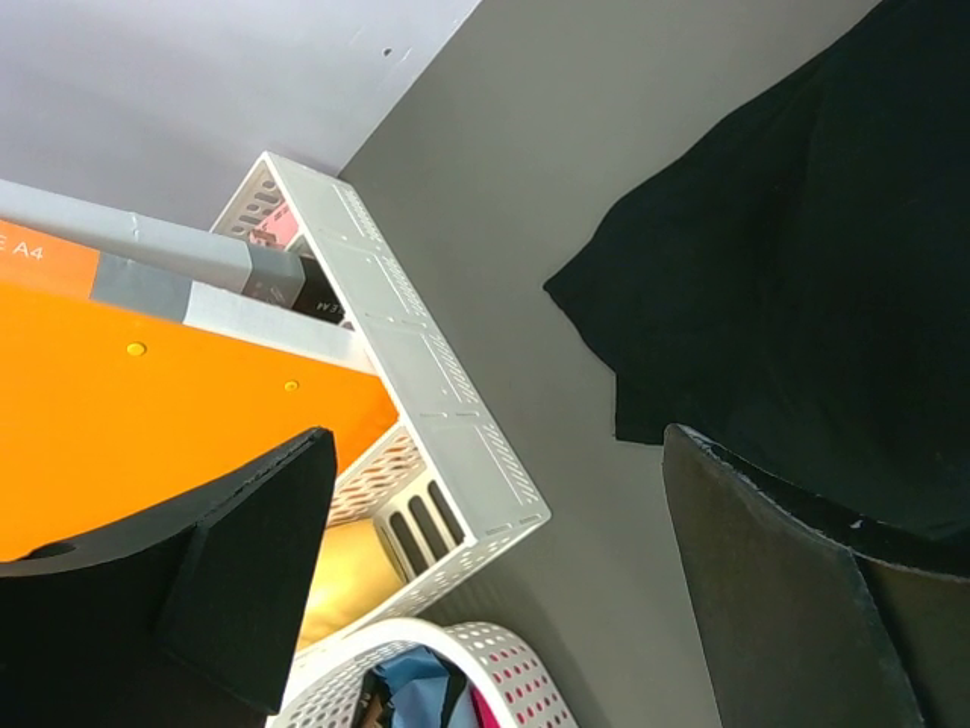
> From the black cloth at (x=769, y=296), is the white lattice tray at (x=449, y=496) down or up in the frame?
down
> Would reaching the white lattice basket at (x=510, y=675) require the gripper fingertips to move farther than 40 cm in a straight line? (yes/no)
no
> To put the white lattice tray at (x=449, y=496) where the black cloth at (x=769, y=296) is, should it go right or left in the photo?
right
